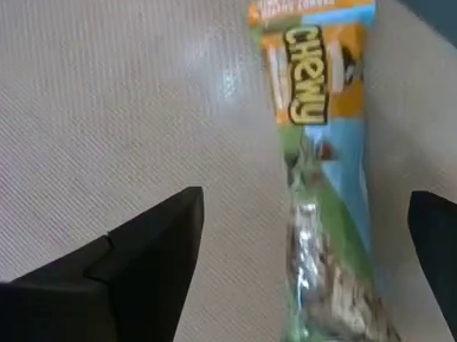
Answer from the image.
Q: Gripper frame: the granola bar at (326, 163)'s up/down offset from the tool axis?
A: I'd say 0.006 m up.
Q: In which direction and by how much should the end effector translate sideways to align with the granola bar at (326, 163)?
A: Probably 0.005 m to the right.
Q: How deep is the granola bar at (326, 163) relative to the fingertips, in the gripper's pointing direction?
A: About 0.018 m along the axis.
